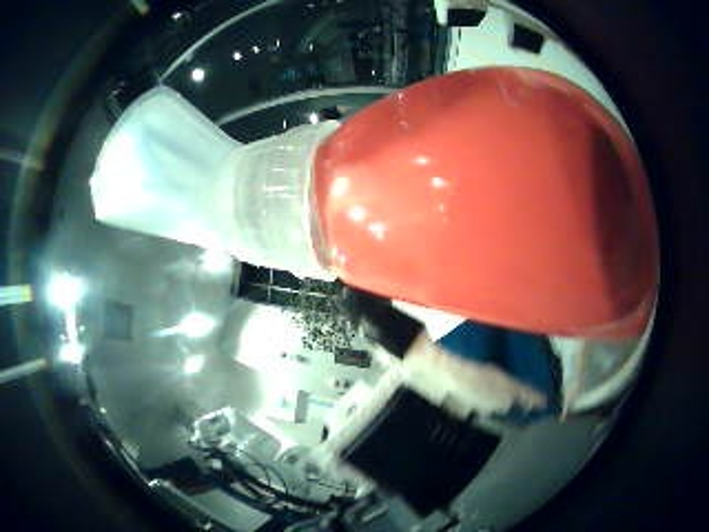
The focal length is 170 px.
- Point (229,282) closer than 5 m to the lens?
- yes
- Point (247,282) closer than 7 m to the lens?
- yes
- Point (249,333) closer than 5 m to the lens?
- yes
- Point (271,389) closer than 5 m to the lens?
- yes
